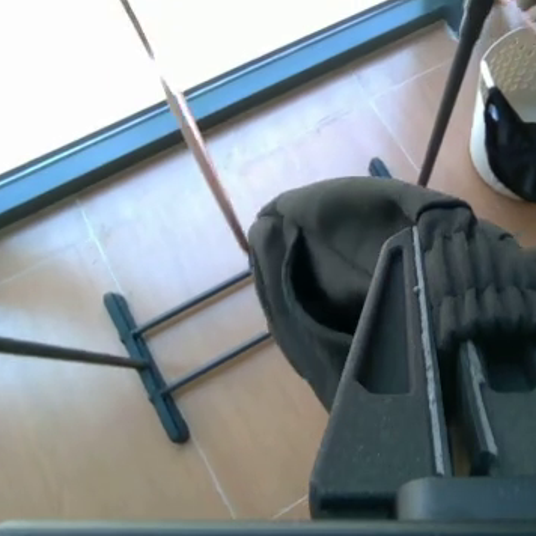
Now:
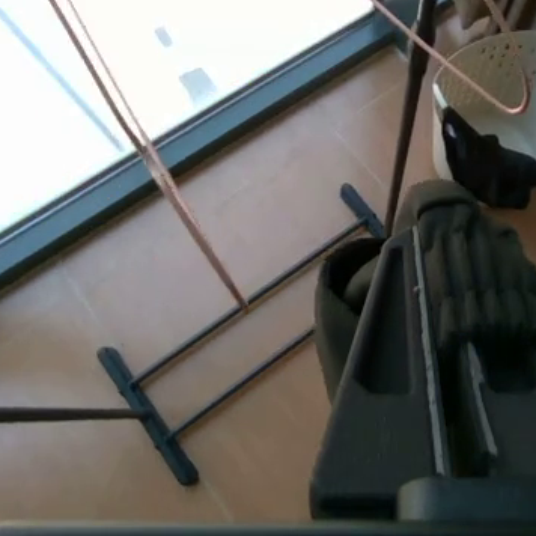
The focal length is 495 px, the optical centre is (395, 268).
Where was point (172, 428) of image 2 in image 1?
[169, 382]
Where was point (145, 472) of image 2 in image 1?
[137, 423]
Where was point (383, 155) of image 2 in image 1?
[418, 133]
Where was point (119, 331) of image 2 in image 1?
[128, 279]
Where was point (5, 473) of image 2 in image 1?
[0, 405]
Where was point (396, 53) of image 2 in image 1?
[445, 29]
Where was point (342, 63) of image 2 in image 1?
[388, 33]
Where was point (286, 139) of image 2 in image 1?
[321, 104]
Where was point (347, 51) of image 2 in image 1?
[394, 21]
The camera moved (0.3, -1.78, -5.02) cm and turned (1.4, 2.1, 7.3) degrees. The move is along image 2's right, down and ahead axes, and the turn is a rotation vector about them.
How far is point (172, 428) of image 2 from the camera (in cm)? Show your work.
In image 1: (169, 382)
Lens distortion: small
With the camera's turn undone = (169, 382) rotated by (-1.4, -2.1, -7.3) degrees = (163, 427)
Parallax in x = 163 − 172 = -9 px, too small to triangulate
Depth by eye ≈ 120.2 cm
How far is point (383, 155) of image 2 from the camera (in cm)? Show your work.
In image 1: (418, 133)
Lens distortion: small
With the camera's turn undone = (418, 133) rotated by (-1.4, -2.1, -7.3) degrees = (383, 145)
Parallax in y = 145 − 155 = -10 px
Pixels from centre = 145 − 268 = -123 px
Depth = (focal length × move down − pixels from centre × move ahead) / parallax = (495 × (-1.78) − (-123) × (-5.02)) / (-10) = (-881.1 − 617.46) / (-10) = -1498.56 / (-10) = 149.9 cm
